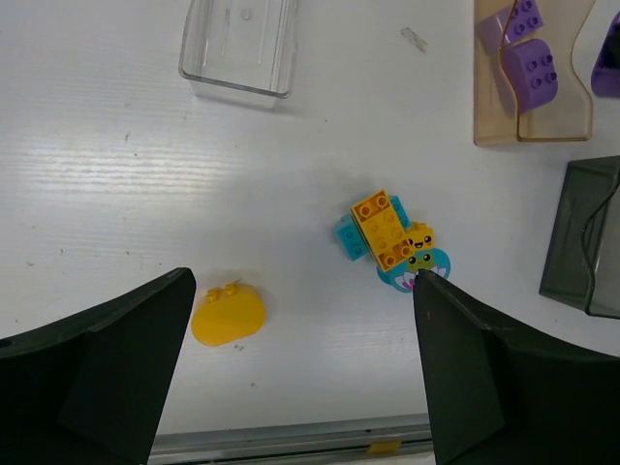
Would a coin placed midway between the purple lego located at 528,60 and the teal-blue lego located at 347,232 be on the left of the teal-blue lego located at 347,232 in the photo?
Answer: No
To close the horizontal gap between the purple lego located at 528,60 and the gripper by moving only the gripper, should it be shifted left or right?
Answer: Right
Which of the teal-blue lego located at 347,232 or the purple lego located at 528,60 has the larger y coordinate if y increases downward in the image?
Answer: The teal-blue lego
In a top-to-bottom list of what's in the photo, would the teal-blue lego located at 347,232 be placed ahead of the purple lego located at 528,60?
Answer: No
